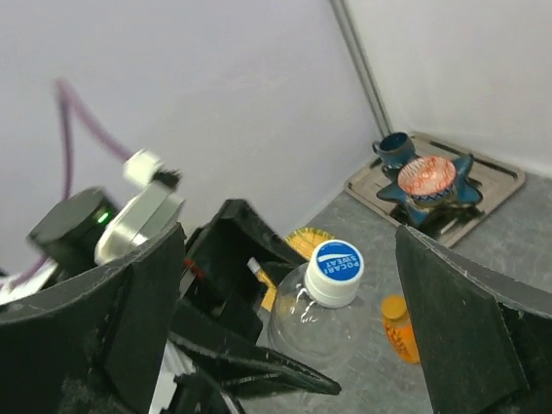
What's the minimum gripper opening that fits around the bottle cap at 334,270? Roughly is fine.
I'd put it at 0.03 m.
Can you tell how far the bottle cap at 334,270 is from the camera? Roughly is fine.
Close to 0.21 m.
Depth of the orange bottle from the viewer? Roughly is fine.
About 0.54 m.
